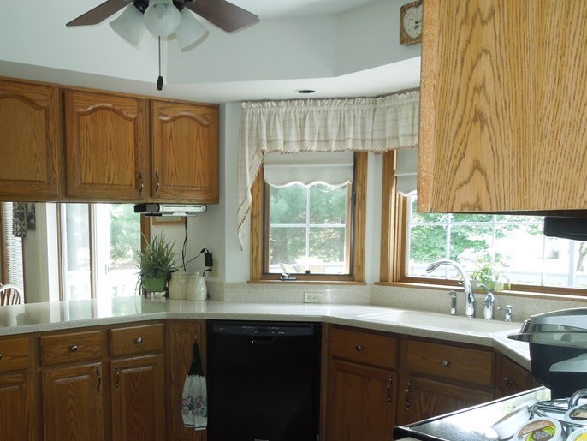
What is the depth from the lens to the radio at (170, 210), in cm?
399.7
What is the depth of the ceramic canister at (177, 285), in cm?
411.5
